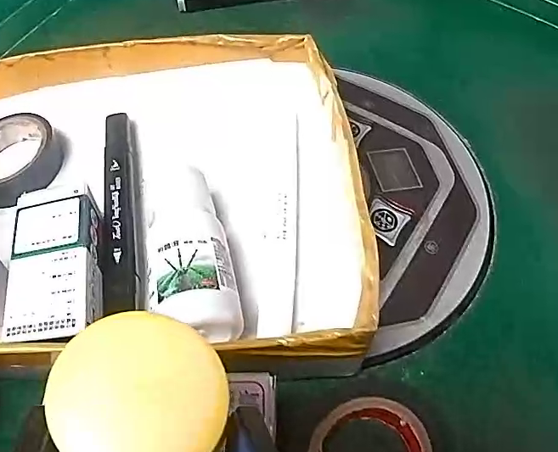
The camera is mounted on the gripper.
Find the distance between the spot at pixel column 348, row 298 and the spot at pixel column 94, row 104.
Options: 0.12 m | 0.31 m | 0.19 m
0.19 m
Judging from the image, how far is the spot at pixel column 258, row 391 from the spot at pixel column 128, row 273?
Options: 0.08 m | 0.17 m | 0.04 m | 0.02 m
0.08 m
How far does the spot at pixel column 94, row 104 lie from the point of view of this shot?
Options: 0.45 m | 0.19 m | 0.29 m
0.29 m
